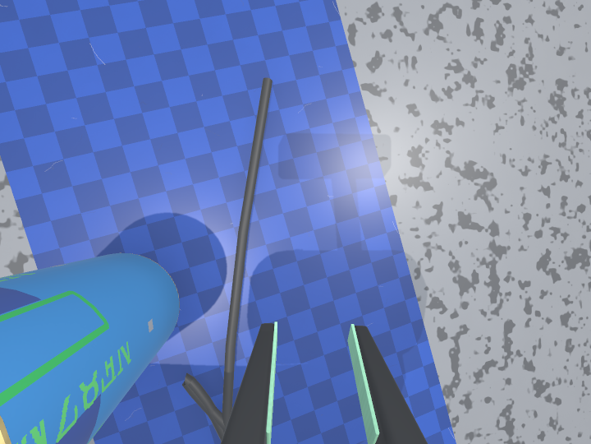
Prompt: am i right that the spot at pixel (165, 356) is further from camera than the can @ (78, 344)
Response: yes

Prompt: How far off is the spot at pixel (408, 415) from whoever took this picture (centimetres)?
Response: around 6.4 centimetres

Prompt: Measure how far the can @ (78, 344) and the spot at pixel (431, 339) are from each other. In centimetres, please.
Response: around 20.7 centimetres

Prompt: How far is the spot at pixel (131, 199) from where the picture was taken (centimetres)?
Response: around 16.4 centimetres

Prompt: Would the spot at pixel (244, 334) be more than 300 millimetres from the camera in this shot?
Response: no

